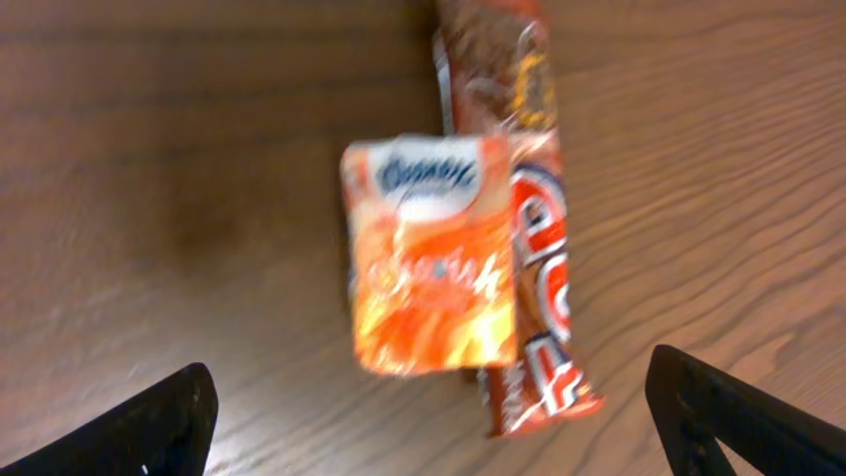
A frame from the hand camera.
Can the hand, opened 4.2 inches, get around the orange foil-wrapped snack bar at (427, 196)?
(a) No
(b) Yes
b

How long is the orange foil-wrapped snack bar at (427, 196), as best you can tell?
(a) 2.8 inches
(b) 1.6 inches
a

